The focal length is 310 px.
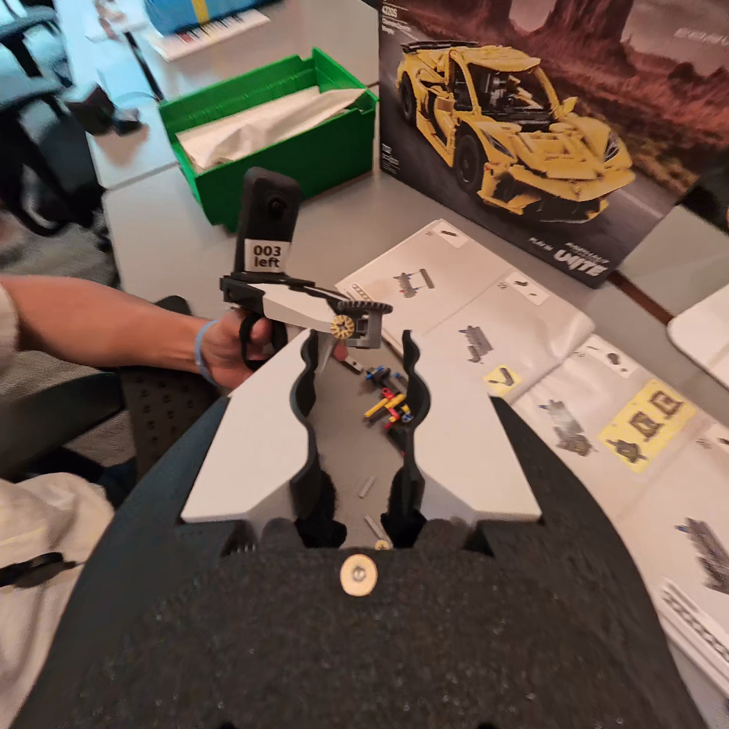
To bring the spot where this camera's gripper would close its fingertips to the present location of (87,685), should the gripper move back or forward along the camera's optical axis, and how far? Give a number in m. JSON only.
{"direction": "back", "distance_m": 0.113}

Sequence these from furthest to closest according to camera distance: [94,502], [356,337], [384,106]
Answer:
[384,106]
[94,502]
[356,337]

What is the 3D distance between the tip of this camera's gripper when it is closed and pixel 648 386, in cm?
34.8

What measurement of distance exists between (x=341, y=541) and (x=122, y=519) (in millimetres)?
271

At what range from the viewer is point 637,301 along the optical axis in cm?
37.4

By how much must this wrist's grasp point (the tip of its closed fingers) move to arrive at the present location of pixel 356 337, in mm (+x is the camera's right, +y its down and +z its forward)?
(-4, 1, 10)

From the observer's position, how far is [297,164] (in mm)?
444

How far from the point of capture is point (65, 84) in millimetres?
2187

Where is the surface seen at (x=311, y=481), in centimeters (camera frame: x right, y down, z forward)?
(-1.3, 2.8, 7.3)

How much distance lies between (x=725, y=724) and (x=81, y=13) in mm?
1933

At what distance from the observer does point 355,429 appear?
1.110 ft

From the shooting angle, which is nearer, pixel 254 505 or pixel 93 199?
pixel 254 505

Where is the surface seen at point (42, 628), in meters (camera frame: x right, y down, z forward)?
(-0.275, 0.225, 0.261)

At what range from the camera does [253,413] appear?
0.285 feet

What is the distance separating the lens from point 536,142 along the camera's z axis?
0.327m

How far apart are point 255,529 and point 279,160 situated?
489 millimetres

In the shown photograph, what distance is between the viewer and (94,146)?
2.065 ft

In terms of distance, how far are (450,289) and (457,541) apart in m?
0.373

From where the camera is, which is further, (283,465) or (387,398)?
(387,398)

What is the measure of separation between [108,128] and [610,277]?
3.189 ft

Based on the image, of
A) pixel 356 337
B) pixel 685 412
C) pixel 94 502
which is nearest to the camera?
pixel 356 337

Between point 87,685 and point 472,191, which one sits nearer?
point 87,685

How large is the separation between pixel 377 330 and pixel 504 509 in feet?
0.354

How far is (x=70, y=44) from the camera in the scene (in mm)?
871

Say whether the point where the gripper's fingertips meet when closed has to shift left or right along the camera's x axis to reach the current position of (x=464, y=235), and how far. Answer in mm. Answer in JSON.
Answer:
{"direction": "right", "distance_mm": 142}

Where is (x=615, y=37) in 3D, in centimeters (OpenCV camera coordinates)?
(19.7, -25.8, 24.1)

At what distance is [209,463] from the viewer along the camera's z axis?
0.239ft
